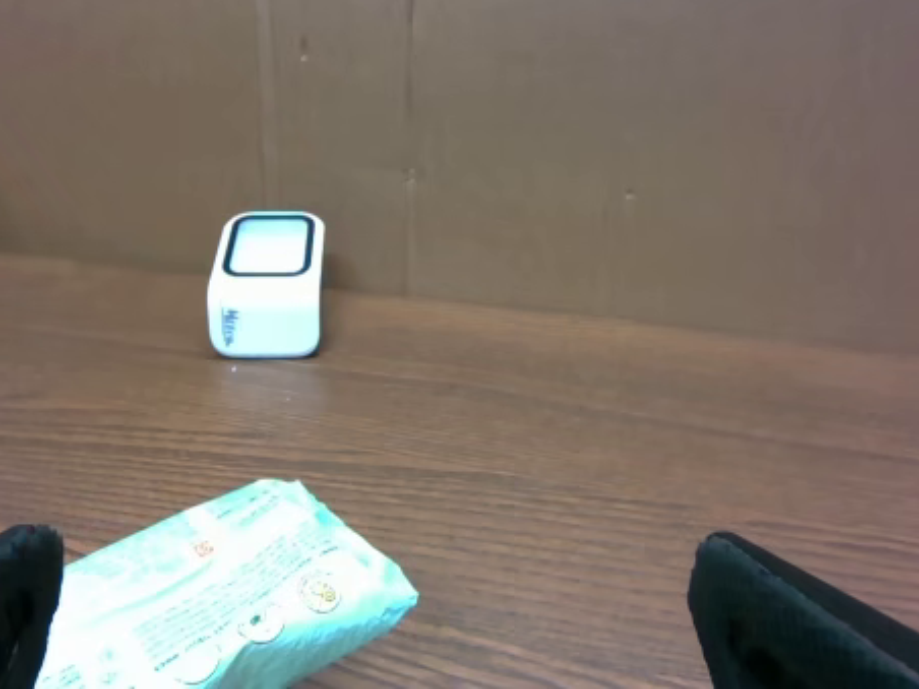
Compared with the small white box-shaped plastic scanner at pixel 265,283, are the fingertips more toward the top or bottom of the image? The fingertips are closer to the bottom edge than the small white box-shaped plastic scanner at pixel 265,283.
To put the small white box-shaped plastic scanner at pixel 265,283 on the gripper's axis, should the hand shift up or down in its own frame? It's down in the gripper's frame.
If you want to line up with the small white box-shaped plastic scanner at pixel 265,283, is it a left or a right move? Left, as far as I can tell.
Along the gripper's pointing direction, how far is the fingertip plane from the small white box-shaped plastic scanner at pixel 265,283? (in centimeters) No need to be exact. It's 41 cm.
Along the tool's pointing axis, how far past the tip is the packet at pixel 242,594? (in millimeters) Estimated 66 mm.
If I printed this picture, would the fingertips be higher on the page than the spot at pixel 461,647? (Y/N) Y.
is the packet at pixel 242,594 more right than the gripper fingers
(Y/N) N.
